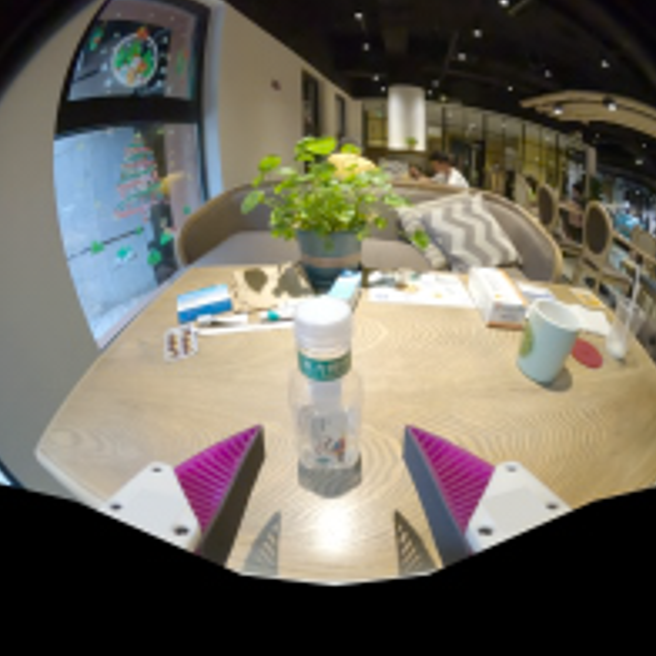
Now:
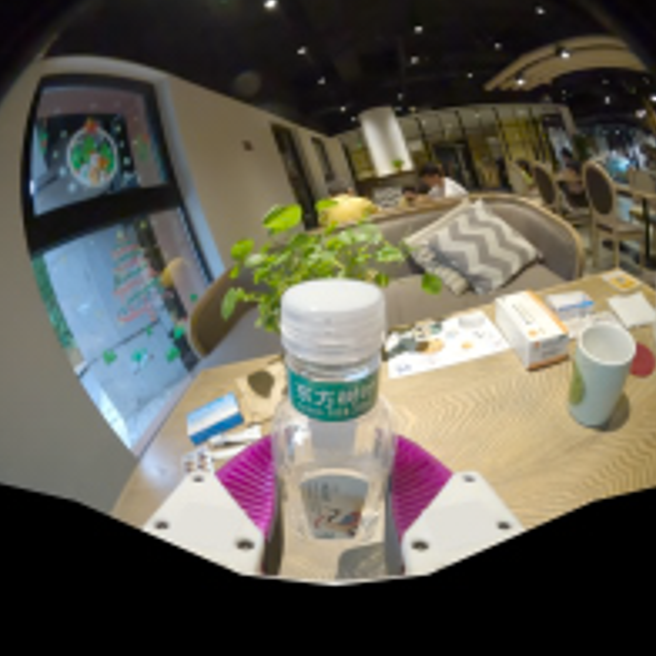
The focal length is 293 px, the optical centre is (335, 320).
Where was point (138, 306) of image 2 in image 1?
[136, 205]
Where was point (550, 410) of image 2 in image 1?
[501, 357]
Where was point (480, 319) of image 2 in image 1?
[454, 281]
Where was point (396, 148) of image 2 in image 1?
[414, 128]
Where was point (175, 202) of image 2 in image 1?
[194, 118]
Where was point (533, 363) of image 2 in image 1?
[493, 321]
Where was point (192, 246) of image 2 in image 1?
[198, 162]
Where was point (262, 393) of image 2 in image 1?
[255, 287]
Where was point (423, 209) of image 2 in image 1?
[424, 186]
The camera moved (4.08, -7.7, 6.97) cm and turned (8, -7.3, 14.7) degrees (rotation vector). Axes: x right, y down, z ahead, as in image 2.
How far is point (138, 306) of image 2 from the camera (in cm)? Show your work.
Match in image 1: (136, 205)
Lens distortion: too large to triangulate
Depth ≈ 116.3 cm
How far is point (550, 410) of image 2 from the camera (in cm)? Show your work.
Match in image 1: (501, 357)
Lens distortion: too large to triangulate
Depth ≈ 27.9 cm
